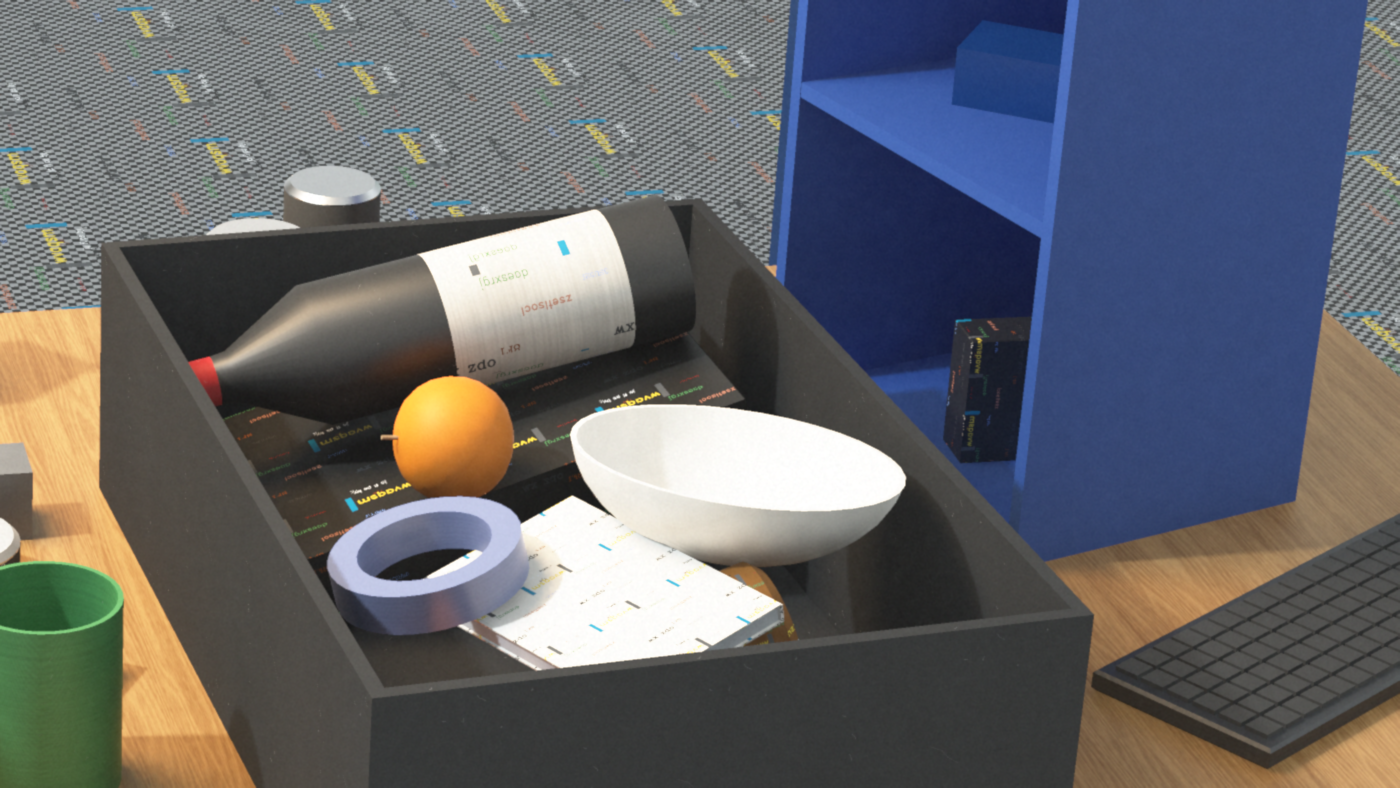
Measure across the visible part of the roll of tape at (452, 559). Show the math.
Actual size ~ 10.7 cm
Edges: (332, 587), (524, 544)
Size in the image = sqrt((524 - 332)**2 + (587 - 544)**2) = 197 px
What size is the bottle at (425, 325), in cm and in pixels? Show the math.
Actual size ~ 30.5 cm
Edges: (202, 384), (687, 257)
Size in the image = sqrt((687 - 202)**2 + (384 - 257)**2) = 501 px
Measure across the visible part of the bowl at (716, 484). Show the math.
Actual size ~ 17.5 cm
Edges: (577, 463), (888, 511)
Size in the image = sqrt((888 - 577)**2 + (511 - 463)**2) = 315 px
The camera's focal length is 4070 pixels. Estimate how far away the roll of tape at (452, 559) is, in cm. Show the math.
Depth = focal length * actual size / size in the image = 4070 * 10.7 / 197 = 221.1 cm
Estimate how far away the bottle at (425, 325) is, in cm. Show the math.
Depth = focal length * actual size / size in the image = 4070 * 30.5 / 501 = 247.8 cm
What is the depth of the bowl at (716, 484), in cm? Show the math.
Depth = focal length * actual size / size in the image = 4070 * 17.5 / 315 = 226.1 cm
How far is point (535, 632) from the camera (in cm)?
220.1
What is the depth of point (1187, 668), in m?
2.45
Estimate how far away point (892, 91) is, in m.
2.70
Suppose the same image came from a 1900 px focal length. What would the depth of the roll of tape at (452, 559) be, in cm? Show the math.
Depth = focal length * actual size / size in the image = 1900 * 10.7 / 197 = 103.2 cm
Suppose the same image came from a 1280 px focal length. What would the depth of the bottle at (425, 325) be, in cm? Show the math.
Depth = focal length * actual size / size in the image = 1280 * 30.5 / 501 = 77.9 cm
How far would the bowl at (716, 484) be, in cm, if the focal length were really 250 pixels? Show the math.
Depth = focal length * actual size / size in the image = 250 * 17.5 / 315 = 13.9 cm
